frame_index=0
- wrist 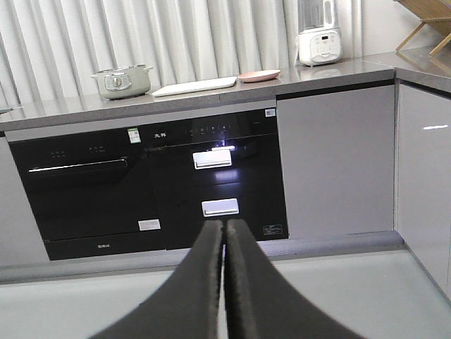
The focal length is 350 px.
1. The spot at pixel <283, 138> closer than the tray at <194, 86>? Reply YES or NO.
YES
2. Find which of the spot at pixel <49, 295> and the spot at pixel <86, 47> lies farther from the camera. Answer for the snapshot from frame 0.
spot at pixel <86, 47>
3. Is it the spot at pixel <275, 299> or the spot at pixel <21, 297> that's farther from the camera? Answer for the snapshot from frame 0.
spot at pixel <21, 297>
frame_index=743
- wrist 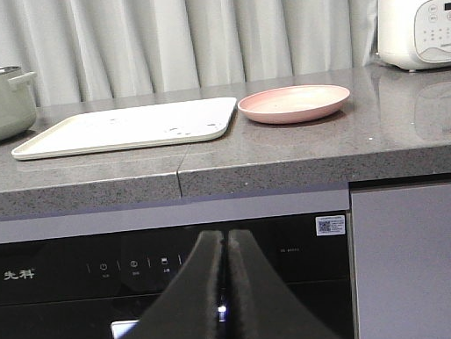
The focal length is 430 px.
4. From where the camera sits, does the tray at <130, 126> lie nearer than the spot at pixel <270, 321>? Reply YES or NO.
NO
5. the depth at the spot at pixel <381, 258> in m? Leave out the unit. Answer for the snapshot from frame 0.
1.57
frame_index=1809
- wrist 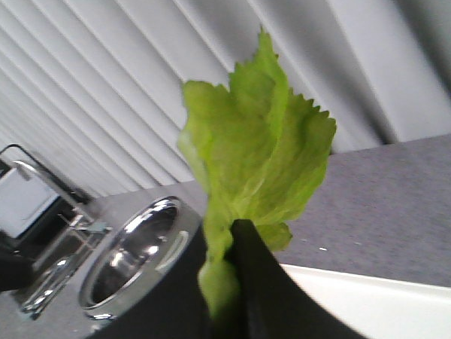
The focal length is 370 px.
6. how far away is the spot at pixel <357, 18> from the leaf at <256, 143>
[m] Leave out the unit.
0.46
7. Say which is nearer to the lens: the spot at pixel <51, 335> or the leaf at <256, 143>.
leaf at <256, 143>
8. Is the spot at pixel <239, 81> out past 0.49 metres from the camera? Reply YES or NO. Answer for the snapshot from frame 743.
YES
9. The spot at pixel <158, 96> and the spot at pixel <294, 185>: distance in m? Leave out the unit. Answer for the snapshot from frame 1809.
0.79
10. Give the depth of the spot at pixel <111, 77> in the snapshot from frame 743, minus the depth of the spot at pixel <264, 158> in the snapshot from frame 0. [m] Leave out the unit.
-0.28
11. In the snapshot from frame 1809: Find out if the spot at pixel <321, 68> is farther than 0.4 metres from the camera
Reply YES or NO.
YES
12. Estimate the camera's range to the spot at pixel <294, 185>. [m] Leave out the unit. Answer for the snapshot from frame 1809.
0.14
